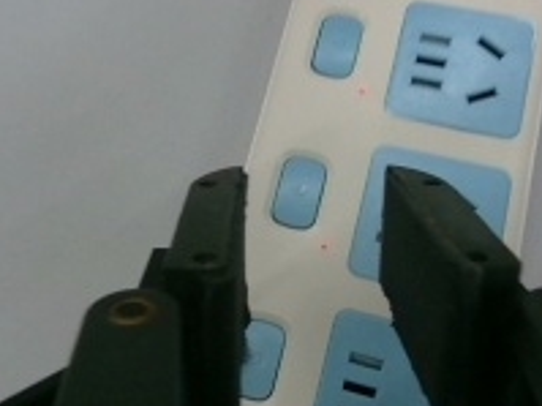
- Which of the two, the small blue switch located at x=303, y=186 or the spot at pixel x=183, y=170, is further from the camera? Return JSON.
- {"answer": "spot at pixel x=183, y=170"}
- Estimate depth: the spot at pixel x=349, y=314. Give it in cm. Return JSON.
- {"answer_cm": 14.3}
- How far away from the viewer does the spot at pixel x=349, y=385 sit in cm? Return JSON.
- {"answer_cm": 14.0}
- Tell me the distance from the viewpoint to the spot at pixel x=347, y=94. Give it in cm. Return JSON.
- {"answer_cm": 15.6}
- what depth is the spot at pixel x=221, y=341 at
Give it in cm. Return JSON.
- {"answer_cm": 7.5}
